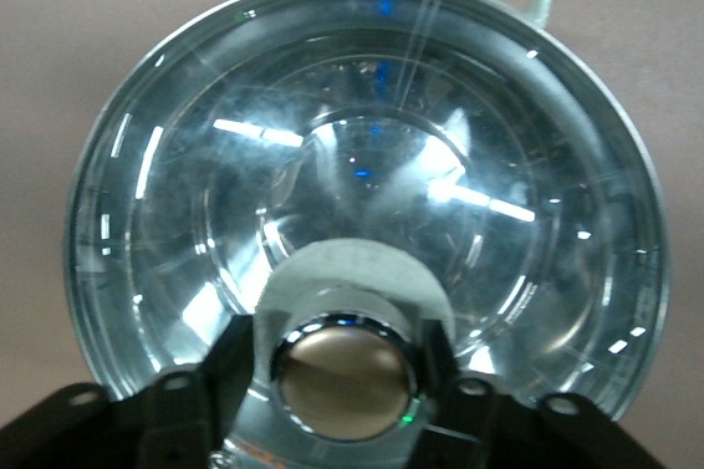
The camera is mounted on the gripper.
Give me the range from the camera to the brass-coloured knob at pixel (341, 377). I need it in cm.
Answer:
Looks like 13.5 centimeters.
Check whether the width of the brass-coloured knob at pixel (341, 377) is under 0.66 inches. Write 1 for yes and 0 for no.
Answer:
0
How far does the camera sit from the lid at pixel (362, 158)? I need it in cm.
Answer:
20.8 centimeters or so.
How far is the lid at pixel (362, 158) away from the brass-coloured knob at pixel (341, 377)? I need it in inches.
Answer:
Roughly 3.8 inches in a straight line.
